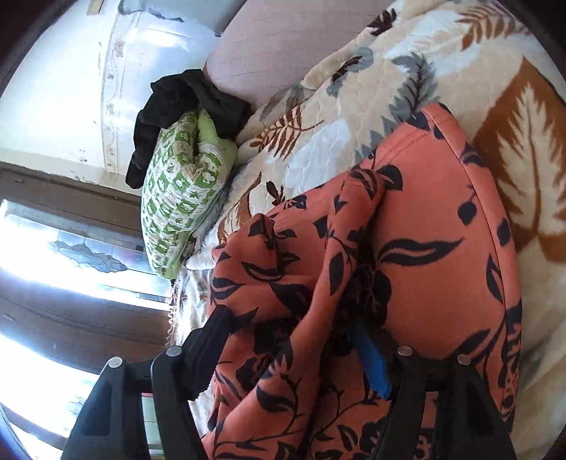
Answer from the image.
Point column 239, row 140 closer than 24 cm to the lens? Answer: No
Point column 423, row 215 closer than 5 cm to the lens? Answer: No
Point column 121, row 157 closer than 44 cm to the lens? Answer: No
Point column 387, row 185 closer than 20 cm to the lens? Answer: Yes
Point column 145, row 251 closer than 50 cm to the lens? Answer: No
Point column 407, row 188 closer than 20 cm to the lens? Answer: Yes
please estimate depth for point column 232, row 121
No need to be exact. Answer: 35 cm
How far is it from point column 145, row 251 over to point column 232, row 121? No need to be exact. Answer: 95 cm
